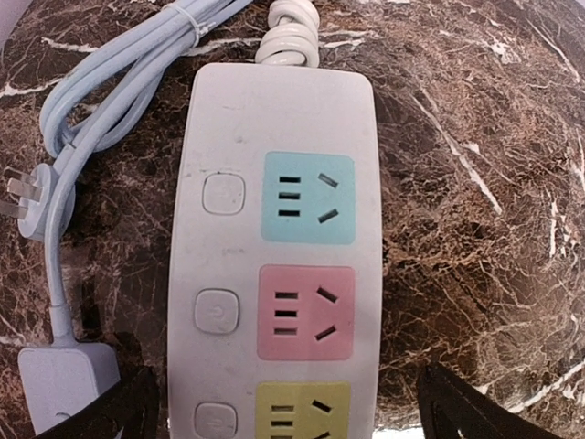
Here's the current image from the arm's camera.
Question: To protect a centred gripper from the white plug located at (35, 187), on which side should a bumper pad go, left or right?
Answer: left

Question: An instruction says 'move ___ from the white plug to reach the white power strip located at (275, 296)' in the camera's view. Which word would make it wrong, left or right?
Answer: left

